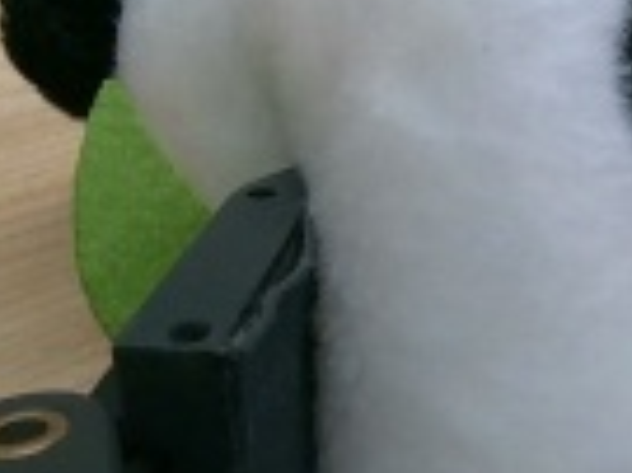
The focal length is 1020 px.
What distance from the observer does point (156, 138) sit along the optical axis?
12.1 centimetres

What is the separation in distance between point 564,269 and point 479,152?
1.1 cm

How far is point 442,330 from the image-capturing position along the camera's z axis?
0.080 metres

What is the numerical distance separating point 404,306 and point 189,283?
17 millimetres

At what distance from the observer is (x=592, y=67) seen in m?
0.079

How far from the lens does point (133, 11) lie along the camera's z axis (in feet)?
0.422

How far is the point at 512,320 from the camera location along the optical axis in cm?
7.7

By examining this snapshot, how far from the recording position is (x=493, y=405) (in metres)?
0.077

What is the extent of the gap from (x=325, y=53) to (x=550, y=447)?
0.040 m

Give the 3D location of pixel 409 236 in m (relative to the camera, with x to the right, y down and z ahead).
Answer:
(0.008, 0.000, 0.082)

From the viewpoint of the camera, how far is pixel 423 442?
0.266 ft

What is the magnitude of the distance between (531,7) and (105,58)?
5.7 cm

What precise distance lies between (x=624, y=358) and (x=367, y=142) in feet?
0.091

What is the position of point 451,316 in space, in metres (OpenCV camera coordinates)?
(0.011, 0.006, 0.079)

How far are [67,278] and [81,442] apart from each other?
0.098 m

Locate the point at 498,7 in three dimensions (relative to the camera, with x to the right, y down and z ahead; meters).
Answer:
(0.016, -0.020, 0.089)

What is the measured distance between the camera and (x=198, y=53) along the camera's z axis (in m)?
0.109

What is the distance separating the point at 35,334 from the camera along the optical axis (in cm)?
16.2
